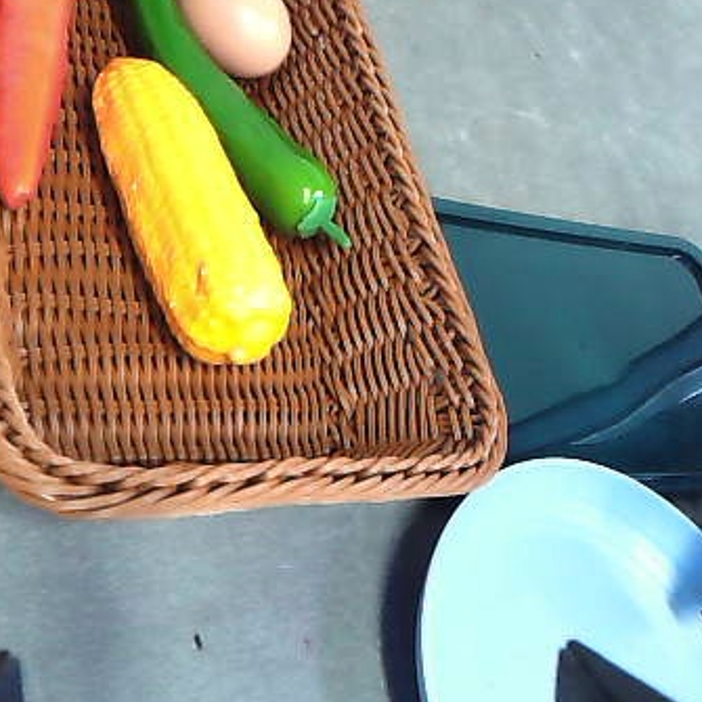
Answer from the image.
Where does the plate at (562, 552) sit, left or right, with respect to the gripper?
right
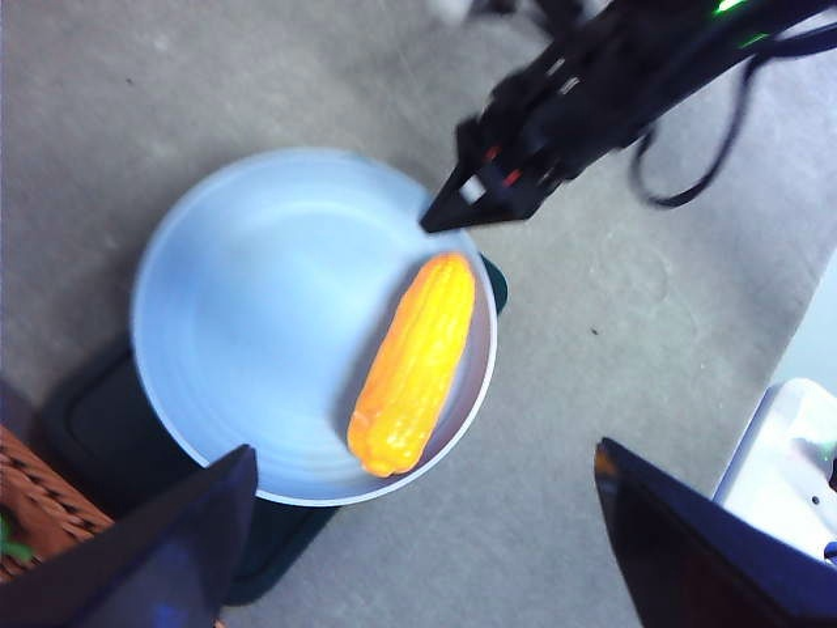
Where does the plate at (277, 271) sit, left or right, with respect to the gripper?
left
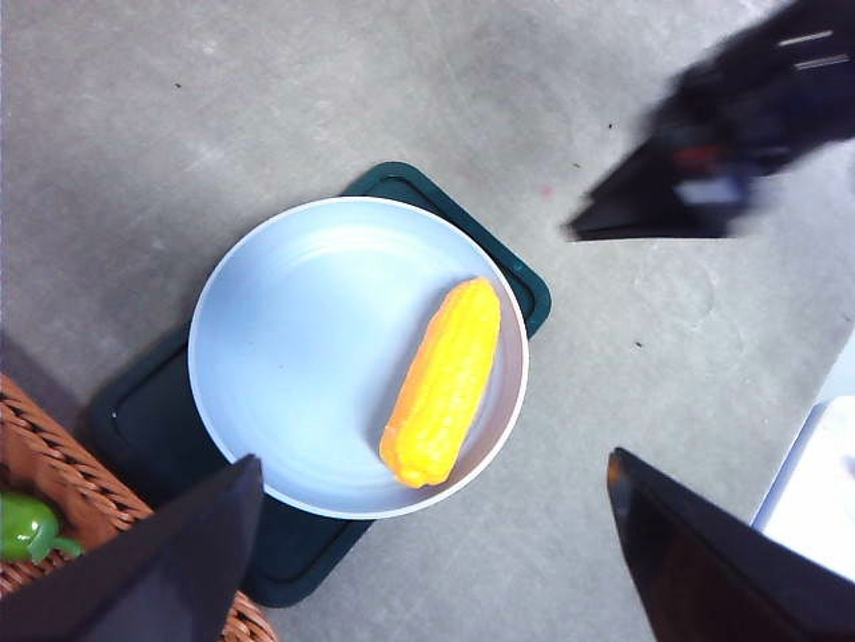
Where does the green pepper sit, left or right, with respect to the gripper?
left
